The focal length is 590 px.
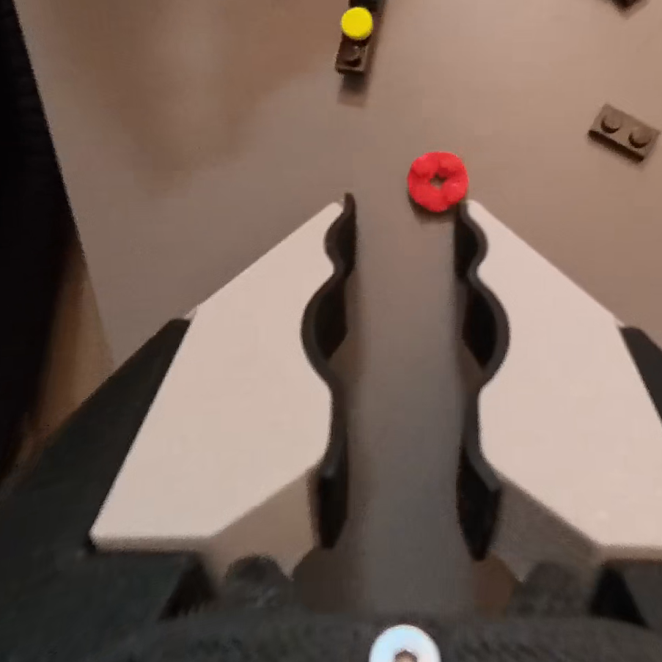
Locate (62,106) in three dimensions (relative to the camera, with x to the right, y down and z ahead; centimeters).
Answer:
(-7.7, -6.7, 17.7)

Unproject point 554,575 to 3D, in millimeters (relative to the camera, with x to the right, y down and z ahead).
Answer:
(23, 24, 61)

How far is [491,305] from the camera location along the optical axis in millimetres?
97

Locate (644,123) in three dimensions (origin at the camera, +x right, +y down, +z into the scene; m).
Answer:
(0.081, -0.053, 0.136)

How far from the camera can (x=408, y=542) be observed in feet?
0.515

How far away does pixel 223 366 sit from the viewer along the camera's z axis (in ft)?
0.293

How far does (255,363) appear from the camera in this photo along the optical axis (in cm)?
8.9

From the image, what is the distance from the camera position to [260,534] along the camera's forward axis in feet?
0.233

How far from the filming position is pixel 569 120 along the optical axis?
0.144 meters

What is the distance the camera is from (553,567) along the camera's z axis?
6.1 centimetres

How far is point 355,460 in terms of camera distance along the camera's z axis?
0.524 ft

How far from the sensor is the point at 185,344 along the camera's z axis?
0.094m
